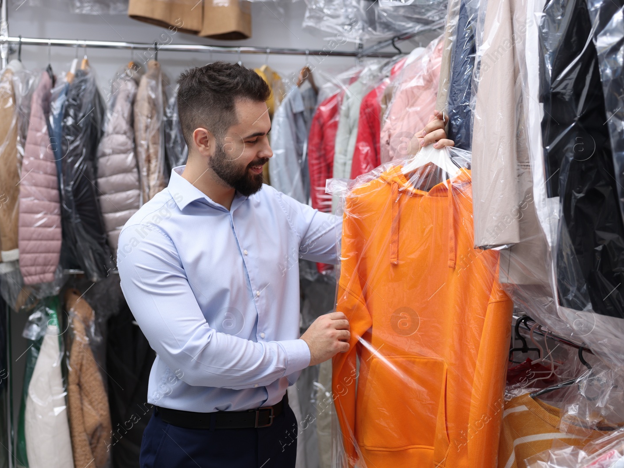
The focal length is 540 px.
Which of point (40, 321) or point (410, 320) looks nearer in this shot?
point (410, 320)

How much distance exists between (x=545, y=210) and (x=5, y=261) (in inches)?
71.1

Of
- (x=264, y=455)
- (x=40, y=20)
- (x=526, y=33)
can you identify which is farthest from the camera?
(x=40, y=20)

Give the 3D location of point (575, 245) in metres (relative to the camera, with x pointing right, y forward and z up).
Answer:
(0.41, 0.83, -0.02)

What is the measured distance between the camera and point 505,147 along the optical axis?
0.94 m

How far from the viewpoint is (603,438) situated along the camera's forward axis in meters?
0.93

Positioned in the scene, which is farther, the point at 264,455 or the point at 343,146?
the point at 343,146

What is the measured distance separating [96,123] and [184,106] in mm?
803

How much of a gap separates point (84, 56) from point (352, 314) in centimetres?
183

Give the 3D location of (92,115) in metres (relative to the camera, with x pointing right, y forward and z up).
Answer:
(-0.82, 2.02, 0.44)

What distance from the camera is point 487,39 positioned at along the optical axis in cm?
102

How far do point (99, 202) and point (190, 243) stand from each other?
87cm

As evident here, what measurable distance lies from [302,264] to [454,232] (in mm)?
1136

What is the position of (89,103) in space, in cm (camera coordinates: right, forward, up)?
(-82, 201, 48)

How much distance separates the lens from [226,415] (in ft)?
4.27

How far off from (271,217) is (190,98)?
0.37m

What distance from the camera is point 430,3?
1978 millimetres

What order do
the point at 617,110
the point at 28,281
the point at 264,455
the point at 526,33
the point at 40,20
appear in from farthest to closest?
the point at 40,20 > the point at 28,281 > the point at 264,455 > the point at 526,33 > the point at 617,110

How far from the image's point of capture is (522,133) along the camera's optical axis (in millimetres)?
973

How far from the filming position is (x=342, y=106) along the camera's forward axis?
6.86ft

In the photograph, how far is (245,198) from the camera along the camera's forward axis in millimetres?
1419

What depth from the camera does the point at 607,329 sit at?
0.86 m

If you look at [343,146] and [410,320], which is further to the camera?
[343,146]
